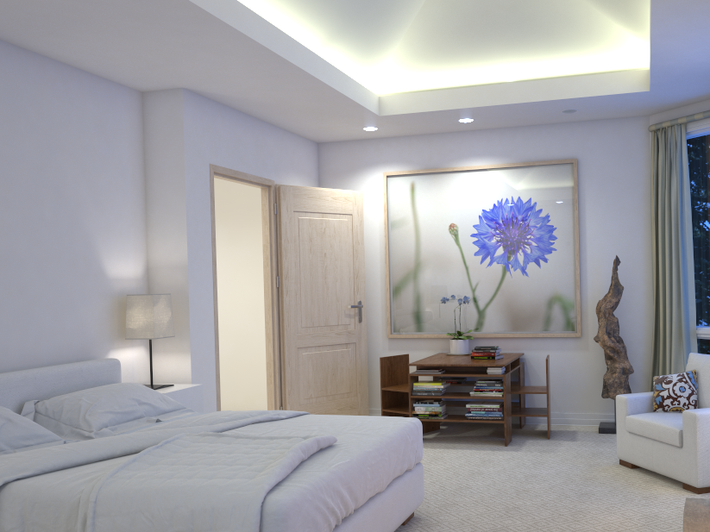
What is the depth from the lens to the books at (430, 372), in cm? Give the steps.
Opposite edges: (415, 371), (444, 371)
Real size parallel to the image plane ~ 22.2 cm
Size in the image = 444 - 415 = 29 px
Focal length ~ 760 px
Distance = focal length * real size / size in the image = 760 * 22.2 / 29 = 581.8 cm
